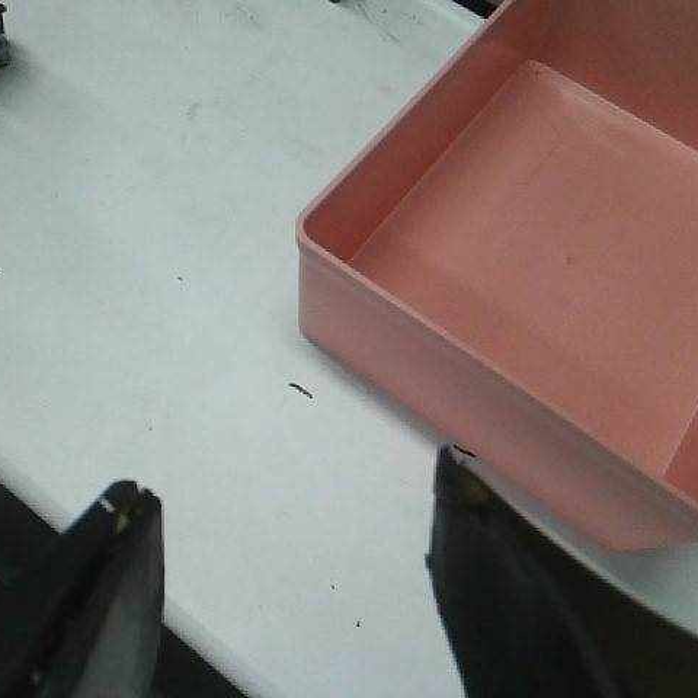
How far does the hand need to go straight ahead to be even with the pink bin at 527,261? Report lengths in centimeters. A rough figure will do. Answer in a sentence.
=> Depth-wise, along the approach, the pink bin at 527,261 lies in front of the fingers by 35 centimeters.
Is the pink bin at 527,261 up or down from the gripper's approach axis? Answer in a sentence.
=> In gripper coordinates, pointing straight at the pink bin at 527,261 requires the gripper to move down.
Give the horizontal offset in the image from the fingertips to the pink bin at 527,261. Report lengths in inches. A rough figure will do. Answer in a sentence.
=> The TCP must translate sideways to align with the pink bin at 527,261, by 6 inches to the right.
